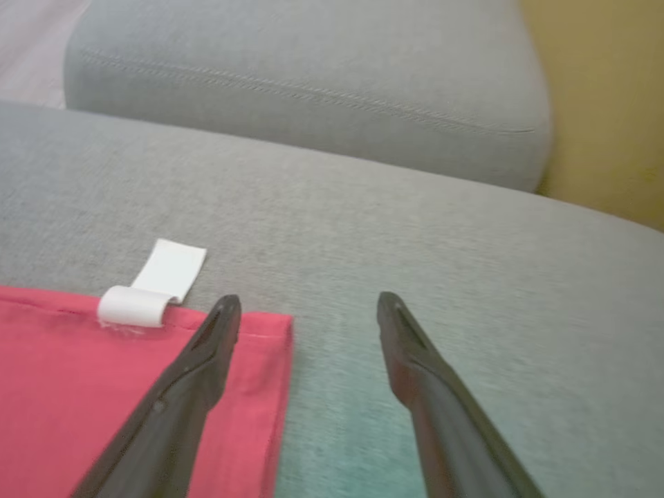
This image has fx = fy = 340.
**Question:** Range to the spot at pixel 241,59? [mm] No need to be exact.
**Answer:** 326 mm.

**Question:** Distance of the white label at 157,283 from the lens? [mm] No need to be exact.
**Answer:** 149 mm.

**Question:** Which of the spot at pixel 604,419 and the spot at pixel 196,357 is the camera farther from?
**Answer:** The spot at pixel 604,419.

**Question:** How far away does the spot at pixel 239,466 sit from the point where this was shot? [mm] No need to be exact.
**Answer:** 112 mm.

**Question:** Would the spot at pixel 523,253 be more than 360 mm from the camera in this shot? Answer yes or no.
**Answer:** No.

